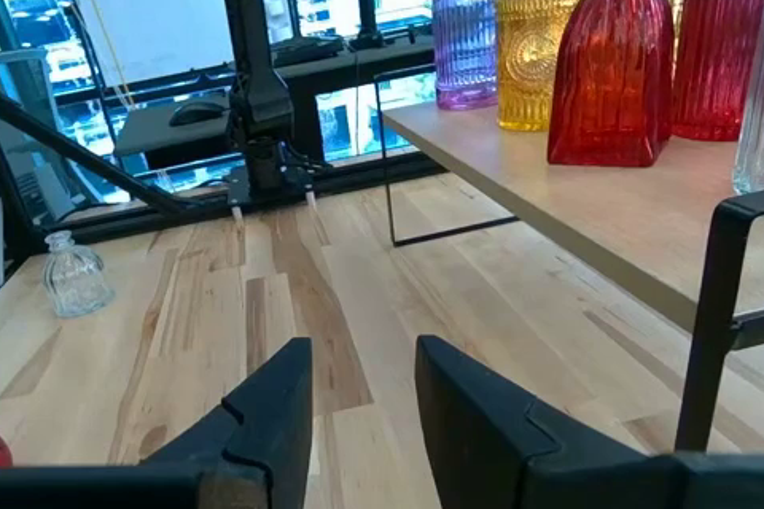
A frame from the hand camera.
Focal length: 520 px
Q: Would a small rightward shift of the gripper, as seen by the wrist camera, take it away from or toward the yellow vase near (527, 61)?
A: toward
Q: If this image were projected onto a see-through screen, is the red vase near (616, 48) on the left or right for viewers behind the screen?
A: left
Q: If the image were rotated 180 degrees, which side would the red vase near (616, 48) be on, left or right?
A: left
